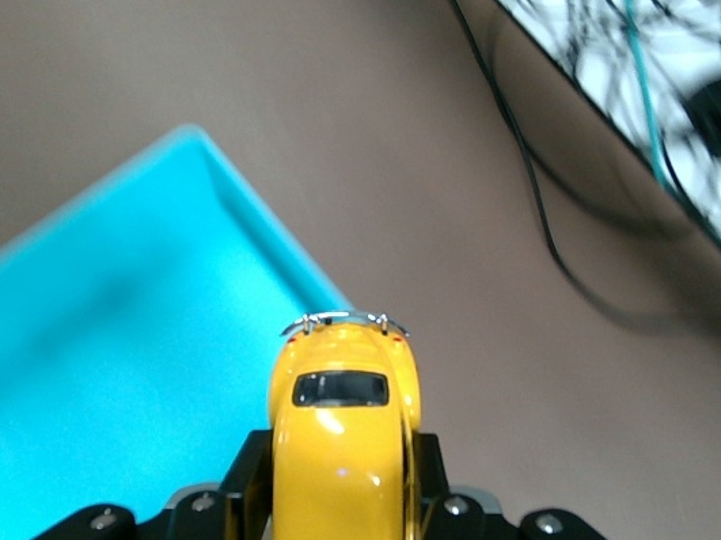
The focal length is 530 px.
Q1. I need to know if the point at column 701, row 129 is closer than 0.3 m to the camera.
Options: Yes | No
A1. No

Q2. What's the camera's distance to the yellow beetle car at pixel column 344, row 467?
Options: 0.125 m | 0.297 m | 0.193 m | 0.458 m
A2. 0.125 m

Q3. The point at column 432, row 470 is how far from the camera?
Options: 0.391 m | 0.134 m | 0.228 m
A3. 0.134 m

